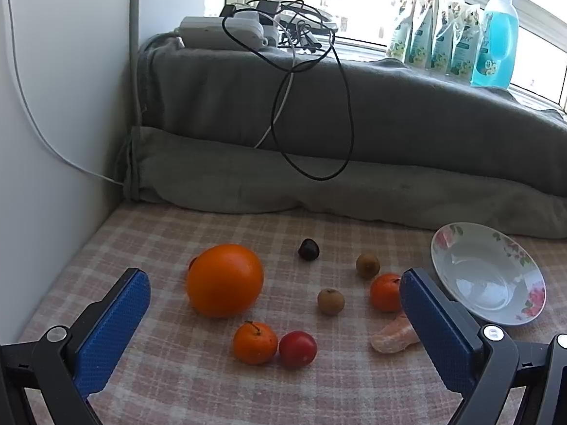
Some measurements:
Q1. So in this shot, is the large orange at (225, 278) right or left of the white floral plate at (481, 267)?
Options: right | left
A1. left

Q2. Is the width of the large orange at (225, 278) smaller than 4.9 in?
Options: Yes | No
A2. Yes

